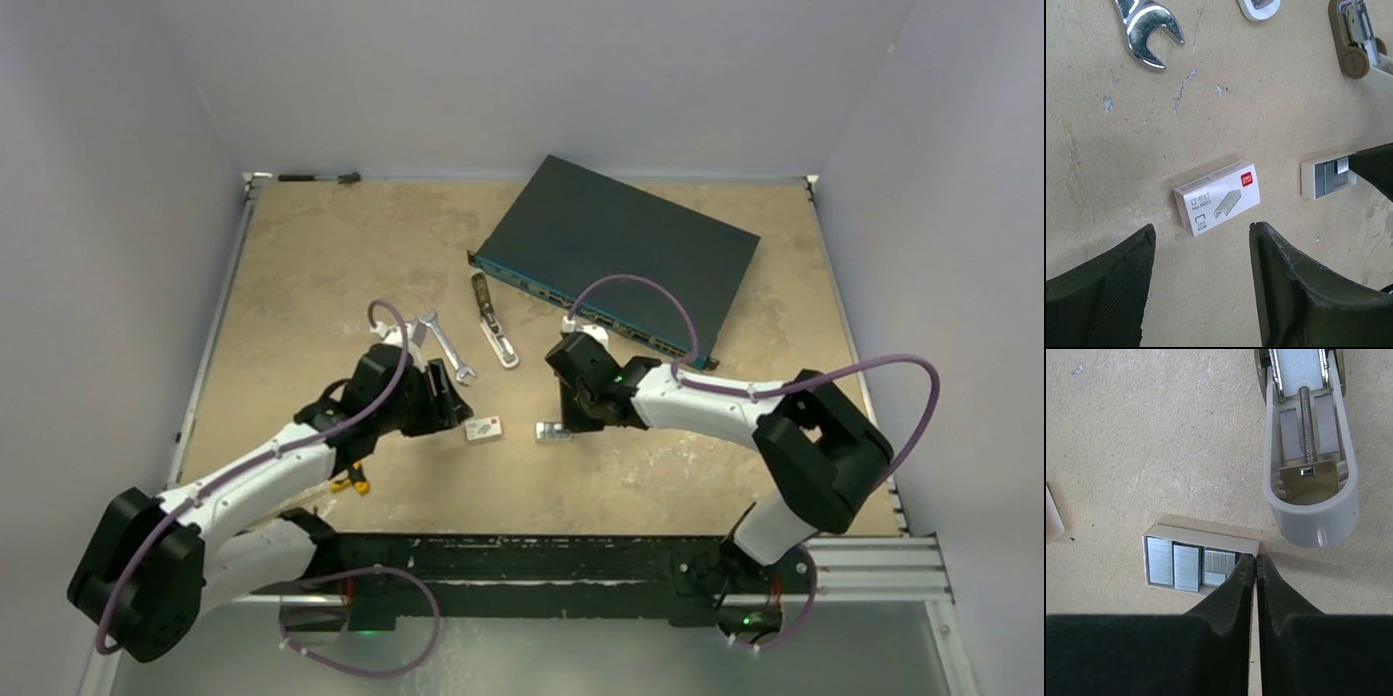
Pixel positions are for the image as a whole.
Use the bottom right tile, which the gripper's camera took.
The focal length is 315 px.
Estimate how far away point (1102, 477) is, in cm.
15.4
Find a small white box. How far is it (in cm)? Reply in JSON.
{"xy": [1195, 538], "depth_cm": 15.3}
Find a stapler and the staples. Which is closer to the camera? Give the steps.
Stapler: at (1312, 526), depth ≈ 7.0 cm
Staples: at (1174, 564), depth ≈ 15.4 cm
Depths: 7.0 < 15.4
Closer to the camera: stapler
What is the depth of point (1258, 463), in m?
0.14
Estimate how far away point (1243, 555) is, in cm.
13.8
